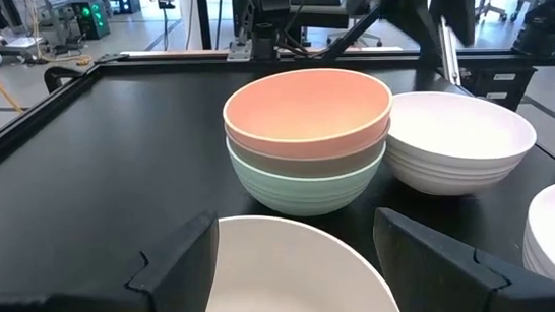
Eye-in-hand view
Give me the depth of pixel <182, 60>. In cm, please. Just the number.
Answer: 76.9
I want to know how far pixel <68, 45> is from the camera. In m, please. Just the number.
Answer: 4.379
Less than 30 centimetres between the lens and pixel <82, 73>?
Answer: No.
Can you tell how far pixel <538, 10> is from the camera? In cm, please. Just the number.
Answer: 71.9
